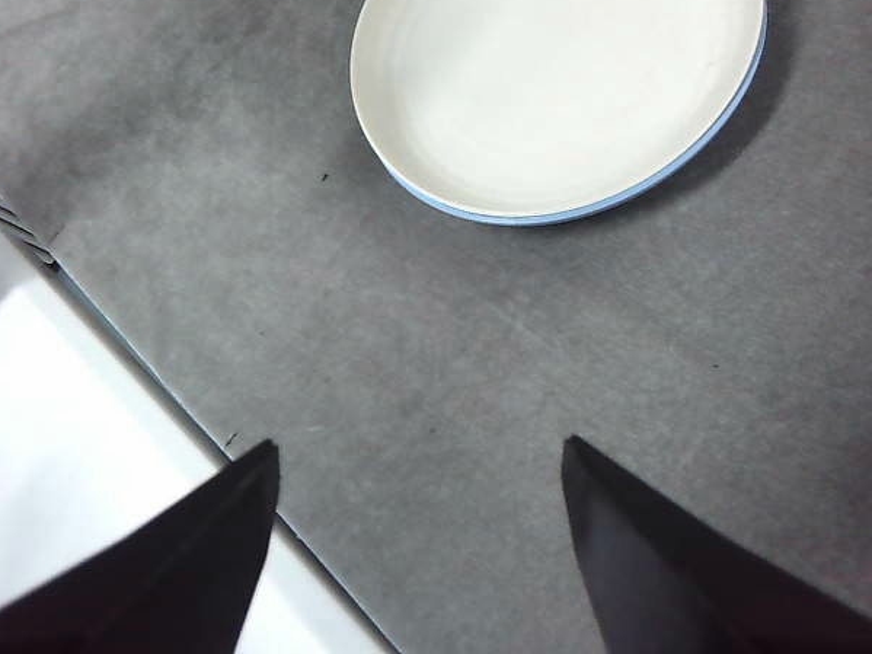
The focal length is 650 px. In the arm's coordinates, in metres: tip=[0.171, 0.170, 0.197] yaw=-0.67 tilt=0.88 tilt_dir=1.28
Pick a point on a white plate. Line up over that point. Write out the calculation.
White plate: at (559, 77)
Where the gripper would land: (592, 540)
Offset right in the picture: about 0.010 m, ignoring height (the point only appears left of the landing spot because of the viewpoint)
Offset up in the picture: about 0.225 m
Picture right, in the arm's axes = (cos(yaw), sin(yaw)) = (cos(-0.67), sin(-0.67)) = (0.784, -0.621)
Picture up, in the arm's axes = (-sin(yaw), cos(yaw)) = (0.621, 0.784)
Move = offset right * picture right + offset up * picture up = 0.010 * (0.784, -0.621) + 0.225 * (0.621, 0.784) = (0.148, 0.170) m
Goal = tip + move = (0.171, 0.170) + (0.148, 0.170) = (0.319, 0.340) m
Length of the move = sqrt(0.148^2 + 0.170^2) = 0.225 m
Already lined up (within 0.02 m)? 0.225 >= 0.02, so no
